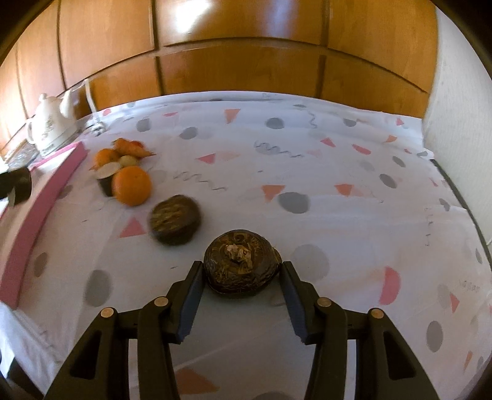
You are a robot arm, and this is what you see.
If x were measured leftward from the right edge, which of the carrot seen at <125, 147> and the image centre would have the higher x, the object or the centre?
The object

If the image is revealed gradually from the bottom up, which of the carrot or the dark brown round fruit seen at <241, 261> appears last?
The carrot

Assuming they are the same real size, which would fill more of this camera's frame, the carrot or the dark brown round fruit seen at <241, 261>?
The dark brown round fruit

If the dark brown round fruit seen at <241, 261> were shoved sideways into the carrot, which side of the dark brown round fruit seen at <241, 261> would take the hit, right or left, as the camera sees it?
Left

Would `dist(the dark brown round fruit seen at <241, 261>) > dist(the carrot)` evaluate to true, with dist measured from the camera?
No

